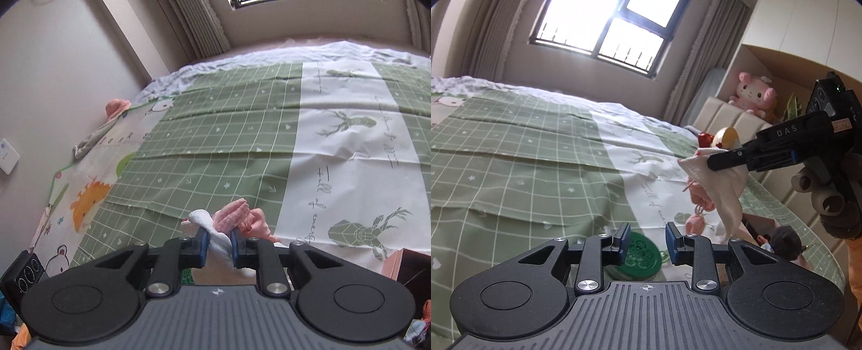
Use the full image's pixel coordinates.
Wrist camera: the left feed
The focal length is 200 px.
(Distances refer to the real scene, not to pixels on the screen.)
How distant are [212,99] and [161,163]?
31.5 centimetres

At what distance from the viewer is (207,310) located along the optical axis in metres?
0.05

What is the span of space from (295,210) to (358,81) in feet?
1.68

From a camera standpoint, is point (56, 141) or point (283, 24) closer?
point (56, 141)

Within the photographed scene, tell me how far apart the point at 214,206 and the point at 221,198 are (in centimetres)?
2.1

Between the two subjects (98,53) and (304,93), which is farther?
(98,53)

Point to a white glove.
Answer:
[200,218]

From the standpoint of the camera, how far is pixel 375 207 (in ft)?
0.87

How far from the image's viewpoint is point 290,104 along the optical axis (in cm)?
51.8

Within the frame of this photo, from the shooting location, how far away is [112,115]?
105.8cm

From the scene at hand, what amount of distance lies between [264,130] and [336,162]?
20.6cm

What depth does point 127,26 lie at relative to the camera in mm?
1064

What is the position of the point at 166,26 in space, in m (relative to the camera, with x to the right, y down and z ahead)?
(-0.521, -1.550, 1.505)

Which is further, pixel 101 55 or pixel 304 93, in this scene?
pixel 101 55

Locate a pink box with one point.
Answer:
[396,261]

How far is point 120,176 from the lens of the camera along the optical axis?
62.1 cm

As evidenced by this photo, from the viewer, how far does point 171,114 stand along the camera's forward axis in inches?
29.87

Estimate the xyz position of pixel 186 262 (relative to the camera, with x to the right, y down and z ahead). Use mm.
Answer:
(-15, 37, 85)

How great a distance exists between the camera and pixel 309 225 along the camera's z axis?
0.997ft
